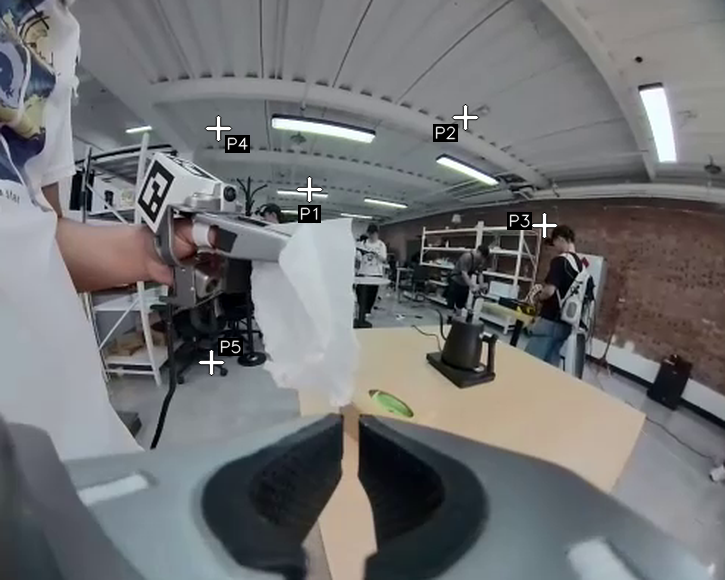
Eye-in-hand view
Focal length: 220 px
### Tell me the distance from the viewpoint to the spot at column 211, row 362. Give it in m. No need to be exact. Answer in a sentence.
It's about 1.7 m away.

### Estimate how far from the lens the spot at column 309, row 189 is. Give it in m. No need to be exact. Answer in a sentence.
The spot at column 309, row 189 sits about 5.3 m away.

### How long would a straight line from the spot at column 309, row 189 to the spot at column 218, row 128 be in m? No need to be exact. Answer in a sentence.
I get 2.9 m.

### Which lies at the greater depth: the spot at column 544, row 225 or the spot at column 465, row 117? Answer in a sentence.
My answer is the spot at column 544, row 225.

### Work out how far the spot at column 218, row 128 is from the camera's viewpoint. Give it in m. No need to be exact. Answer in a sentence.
I'd estimate 2.5 m.

